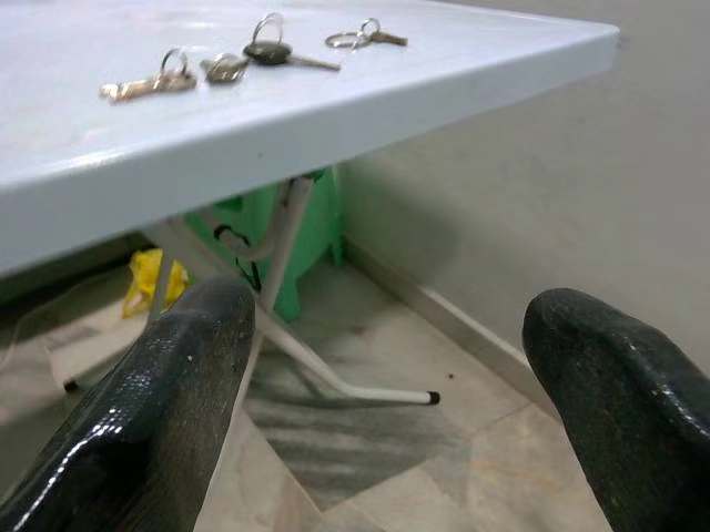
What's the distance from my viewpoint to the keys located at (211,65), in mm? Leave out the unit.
325
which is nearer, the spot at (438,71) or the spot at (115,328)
spot at (438,71)
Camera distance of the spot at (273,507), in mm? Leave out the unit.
801
